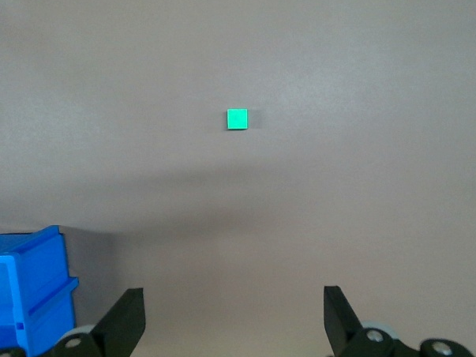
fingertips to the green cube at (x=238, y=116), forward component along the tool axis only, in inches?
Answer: Approx. 16.1 in.
